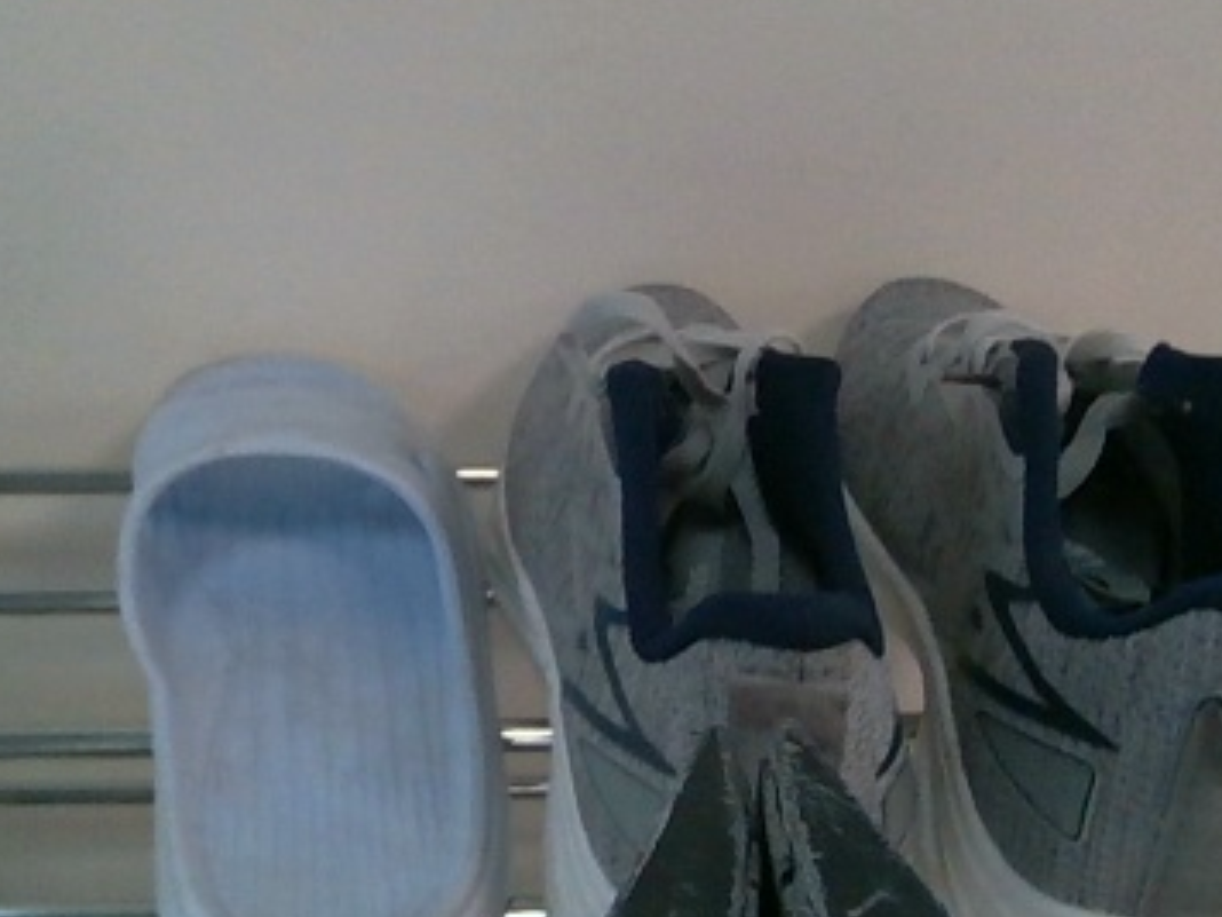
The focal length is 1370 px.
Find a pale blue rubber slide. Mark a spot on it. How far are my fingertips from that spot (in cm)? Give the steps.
Where the fingertips would meet: at (749, 766), depth ≈ 10.0 cm
Pale blue rubber slide: at (293, 561), depth ≈ 39.0 cm
Ahead = object depth - fingertip depth = 39.0 - 10.0 = 29.0 cm
Right of the fingertips ≈ -10.7 cm
Down from the fingertips ≈ 0.7 cm
Distance = √(ahead² + right² + down²) = √(29.0² + (-10.7)² + 0.7²) = 30.9 cm
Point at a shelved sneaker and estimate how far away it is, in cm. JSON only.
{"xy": [1127, 664], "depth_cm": 23.5}
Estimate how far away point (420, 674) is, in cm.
35.8
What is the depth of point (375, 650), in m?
0.364
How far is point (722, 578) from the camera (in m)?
0.293
